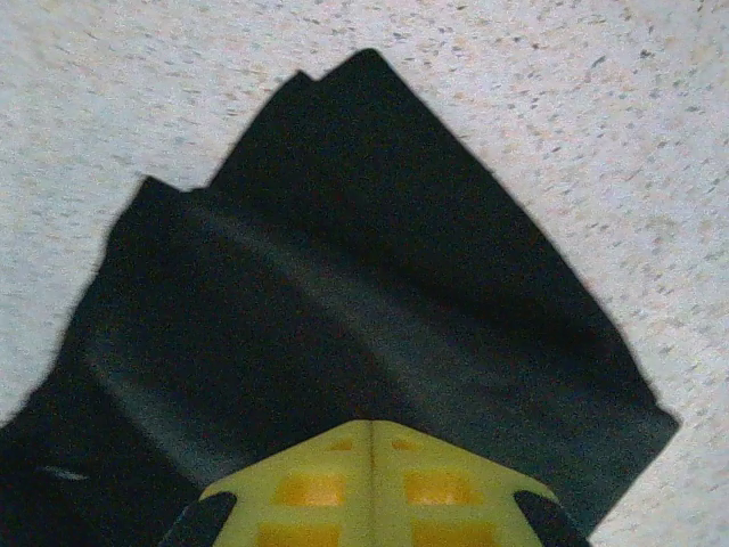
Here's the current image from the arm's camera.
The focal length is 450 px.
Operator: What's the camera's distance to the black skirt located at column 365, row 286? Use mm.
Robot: 149 millimetres
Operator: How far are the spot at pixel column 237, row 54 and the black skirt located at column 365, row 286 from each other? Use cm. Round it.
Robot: 14 centimetres
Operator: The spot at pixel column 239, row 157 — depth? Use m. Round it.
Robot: 0.20 metres
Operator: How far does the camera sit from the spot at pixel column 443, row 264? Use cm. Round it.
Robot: 18 centimetres
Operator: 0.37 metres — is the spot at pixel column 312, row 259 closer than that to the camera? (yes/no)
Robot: yes
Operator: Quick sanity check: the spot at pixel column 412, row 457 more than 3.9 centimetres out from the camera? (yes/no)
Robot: yes
